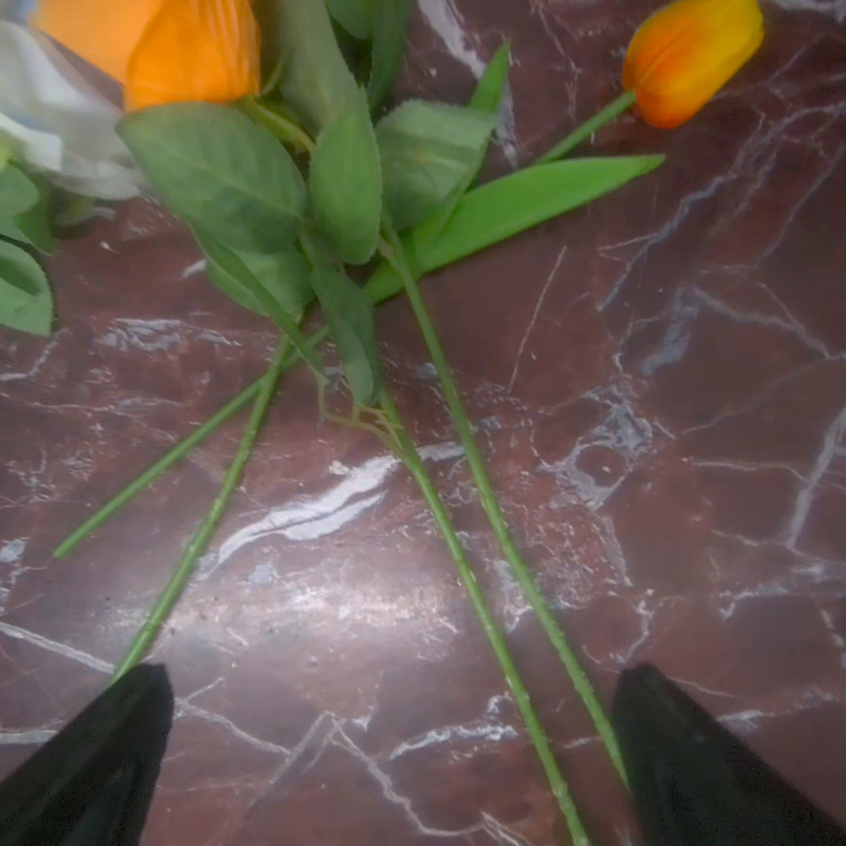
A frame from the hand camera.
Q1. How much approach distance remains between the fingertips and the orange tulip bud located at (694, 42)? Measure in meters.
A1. Around 0.143 m to go.

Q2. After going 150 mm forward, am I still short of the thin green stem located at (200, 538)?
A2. No.

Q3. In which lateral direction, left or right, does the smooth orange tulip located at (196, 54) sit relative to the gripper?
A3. Easy: left.

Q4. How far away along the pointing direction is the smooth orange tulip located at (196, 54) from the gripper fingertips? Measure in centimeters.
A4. Roughly 11.1 cm ahead of the tips.

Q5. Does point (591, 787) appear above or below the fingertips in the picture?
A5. In the picture, point (591, 787) is below the fingertips.

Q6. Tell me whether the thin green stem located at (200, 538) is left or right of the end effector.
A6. Hmm, left.

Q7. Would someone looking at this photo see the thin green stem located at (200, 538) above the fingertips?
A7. Yes.

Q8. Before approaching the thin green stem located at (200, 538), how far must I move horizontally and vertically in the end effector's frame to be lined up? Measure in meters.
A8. To line the gripper up with the thin green stem located at (200, 538) in its own frame, it should move 0.084 m left and 0.050 m down.

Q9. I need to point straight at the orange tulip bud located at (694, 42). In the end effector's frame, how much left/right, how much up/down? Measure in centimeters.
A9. To line the gripper up with the orange tulip bud located at (694, 42) in its own frame, it should move 10.6 cm right and 12.3 cm up.

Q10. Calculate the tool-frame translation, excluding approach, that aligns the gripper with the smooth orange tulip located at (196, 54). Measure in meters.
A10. Move the gripper 0.060 m left and 0.115 m up.

